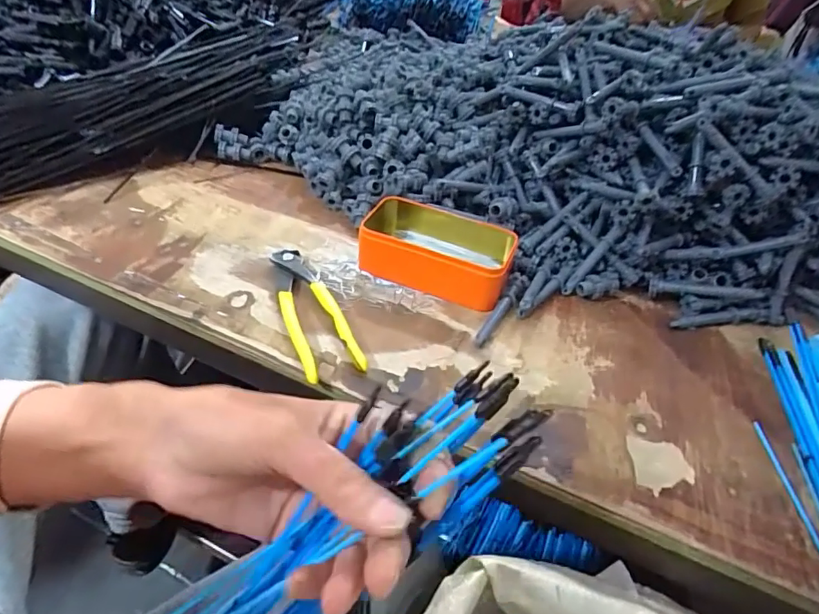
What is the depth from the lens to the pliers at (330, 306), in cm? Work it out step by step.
Edge pixels: (270, 256), (318, 377)
Real span across the view ≈ 11.5 cm
Apparent span = √((318 − 270)² + (377 − 256)²) = 130 px
Focal length ≈ 520 px
Depth = focal length × real span / apparent span = 520 × 11.5 / 130 = 46.0 cm
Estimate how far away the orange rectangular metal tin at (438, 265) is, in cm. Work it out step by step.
Edge pixels: (360, 225), (508, 274)
Real span across the view ≈ 15.6 cm
Apparent span = √((508 − 360)² + (274 − 225)²) = 156 px
Depth = focal length × real span / apparent span = 520 × 15.6 / 156 = 52.0 cm
